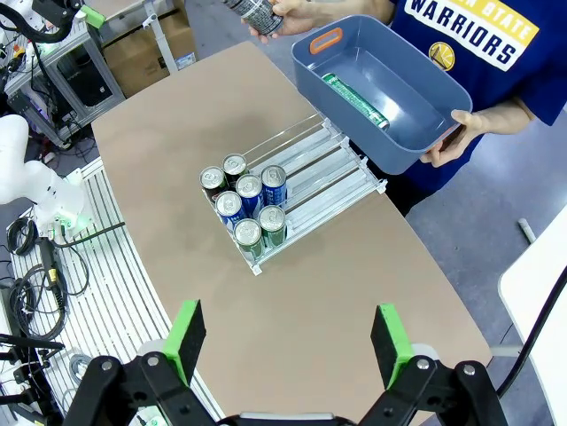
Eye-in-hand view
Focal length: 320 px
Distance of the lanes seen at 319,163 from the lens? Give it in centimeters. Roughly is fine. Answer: 79 centimeters
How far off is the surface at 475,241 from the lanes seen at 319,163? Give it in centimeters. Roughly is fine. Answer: 138 centimeters
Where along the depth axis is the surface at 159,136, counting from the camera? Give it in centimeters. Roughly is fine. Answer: 84 centimeters
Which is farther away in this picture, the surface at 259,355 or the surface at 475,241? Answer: The surface at 475,241
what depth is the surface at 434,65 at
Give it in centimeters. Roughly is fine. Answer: 46 centimeters
